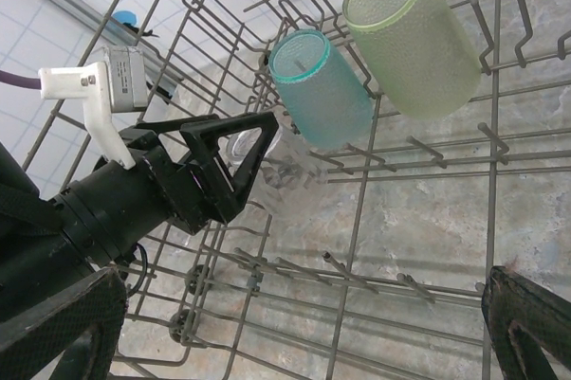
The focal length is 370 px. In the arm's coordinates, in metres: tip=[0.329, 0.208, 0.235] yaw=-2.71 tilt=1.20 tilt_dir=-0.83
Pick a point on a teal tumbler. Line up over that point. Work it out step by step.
Teal tumbler: pixel (327, 102)
Going straight down, the gripper lands at: (520, 370)
Offset right in the picture: about -0.063 m
Offset up in the picture: about 0.192 m
Picture right, in the arm's axes = (cos(yaw), sin(yaw)) = (cos(-2.71), sin(-2.71)) = (-0.908, -0.418)
Picture up, in the arm's axes = (-sin(yaw), cos(yaw)) = (0.418, -0.908)
Move = offset right * picture right + offset up * picture up = -0.063 * (-0.908, -0.418) + 0.192 * (0.418, -0.908) = (0.137, -0.148) m
Goal = tip + move = (0.329, 0.208) + (0.137, -0.148) = (0.466, 0.060) m
Length of the move = sqrt(0.137^2 + (-0.148)^2) = 0.202 m
Already lined up (within 0.02 m)? 0.202 >= 0.02, so no
